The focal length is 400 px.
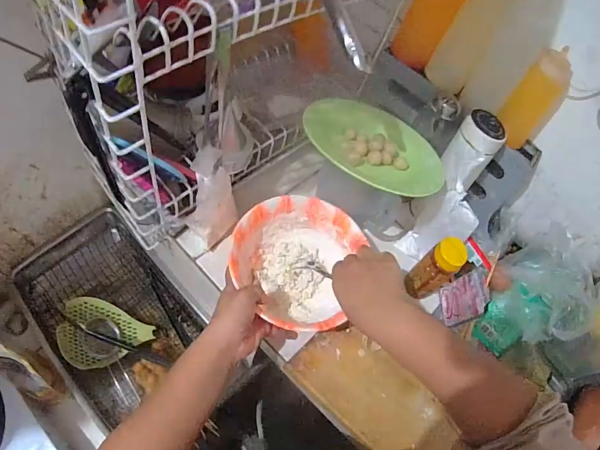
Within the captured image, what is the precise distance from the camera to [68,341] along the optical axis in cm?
61.8

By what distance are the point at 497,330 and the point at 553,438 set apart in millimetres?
332

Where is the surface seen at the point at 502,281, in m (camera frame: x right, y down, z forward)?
(0.334, 0.084, 0.589)

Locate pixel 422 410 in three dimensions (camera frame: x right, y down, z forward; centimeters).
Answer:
(17.3, 24.4, 48.0)

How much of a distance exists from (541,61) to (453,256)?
0.972 ft

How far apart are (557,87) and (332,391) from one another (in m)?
0.522

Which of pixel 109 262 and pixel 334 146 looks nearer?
pixel 334 146

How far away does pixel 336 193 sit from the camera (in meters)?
0.625

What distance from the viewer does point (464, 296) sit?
0.556 metres

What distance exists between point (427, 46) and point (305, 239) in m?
0.352

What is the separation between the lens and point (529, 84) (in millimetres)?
466

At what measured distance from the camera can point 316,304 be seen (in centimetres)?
54.6

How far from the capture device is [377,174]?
502mm

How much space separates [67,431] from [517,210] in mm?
917

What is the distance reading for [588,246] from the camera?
548mm

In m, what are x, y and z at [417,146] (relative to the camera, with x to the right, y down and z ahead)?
(0.169, -0.113, 0.549)

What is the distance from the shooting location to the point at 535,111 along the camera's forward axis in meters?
0.496

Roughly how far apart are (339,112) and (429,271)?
25.1cm

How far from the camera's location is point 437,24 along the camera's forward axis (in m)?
0.513
